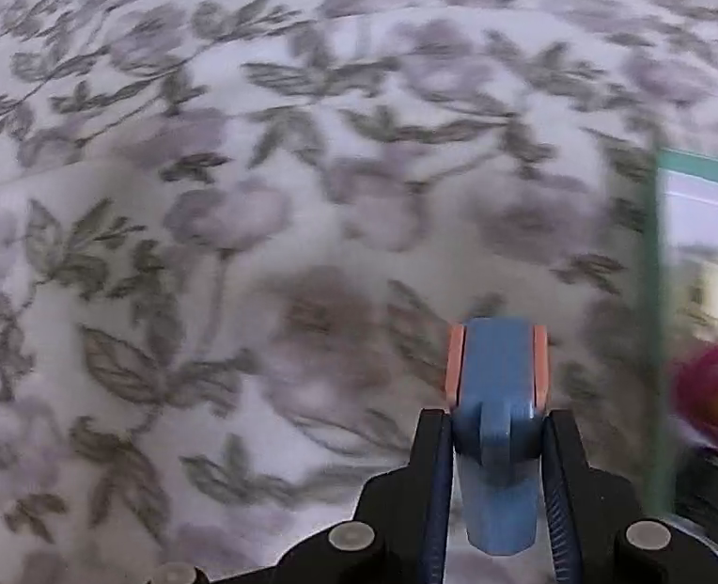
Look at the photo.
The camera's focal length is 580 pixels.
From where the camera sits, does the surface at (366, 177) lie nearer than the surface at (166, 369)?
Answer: no
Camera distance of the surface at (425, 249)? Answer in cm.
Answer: 27.4 cm
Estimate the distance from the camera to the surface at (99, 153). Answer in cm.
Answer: 31.4 cm
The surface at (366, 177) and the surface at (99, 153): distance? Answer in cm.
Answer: 16.4 cm
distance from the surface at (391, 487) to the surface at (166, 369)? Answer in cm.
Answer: 18.1 cm
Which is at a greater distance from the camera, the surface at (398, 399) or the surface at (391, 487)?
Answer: the surface at (398, 399)
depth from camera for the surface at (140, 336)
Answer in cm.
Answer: 26.1 cm
